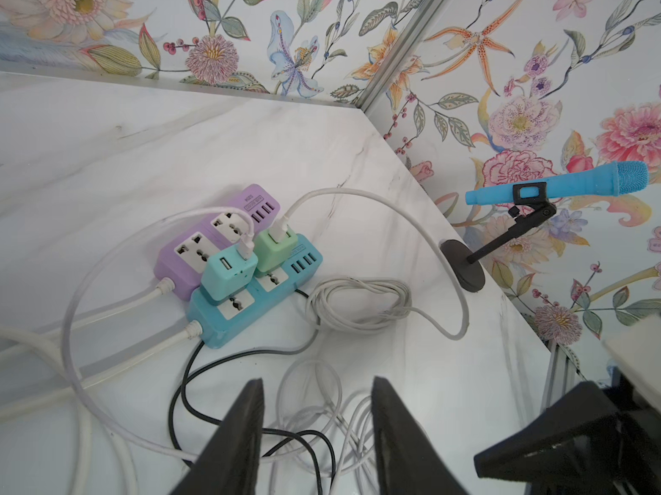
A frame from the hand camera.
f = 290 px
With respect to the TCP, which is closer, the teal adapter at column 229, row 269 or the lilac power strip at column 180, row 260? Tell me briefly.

the teal adapter

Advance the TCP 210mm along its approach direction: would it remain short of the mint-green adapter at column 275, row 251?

No

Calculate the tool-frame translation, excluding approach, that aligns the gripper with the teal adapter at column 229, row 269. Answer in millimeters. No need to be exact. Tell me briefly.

It's 74mm left and 42mm down in the gripper's frame.

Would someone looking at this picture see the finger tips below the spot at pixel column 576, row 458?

No.

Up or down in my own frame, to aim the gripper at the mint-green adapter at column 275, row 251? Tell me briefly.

You'd move down.

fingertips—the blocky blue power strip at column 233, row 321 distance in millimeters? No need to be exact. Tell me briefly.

Something like 181mm.

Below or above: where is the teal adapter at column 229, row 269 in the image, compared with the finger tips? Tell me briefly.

In the image, the teal adapter at column 229, row 269 is above the finger tips.

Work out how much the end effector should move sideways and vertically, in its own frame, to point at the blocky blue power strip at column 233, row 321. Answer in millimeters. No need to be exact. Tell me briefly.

Shift 77mm left and 94mm down.

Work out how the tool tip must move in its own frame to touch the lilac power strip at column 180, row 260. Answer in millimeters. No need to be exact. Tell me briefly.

The gripper should go 129mm left, 52mm down and 166mm forward.

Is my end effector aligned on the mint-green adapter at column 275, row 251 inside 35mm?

No

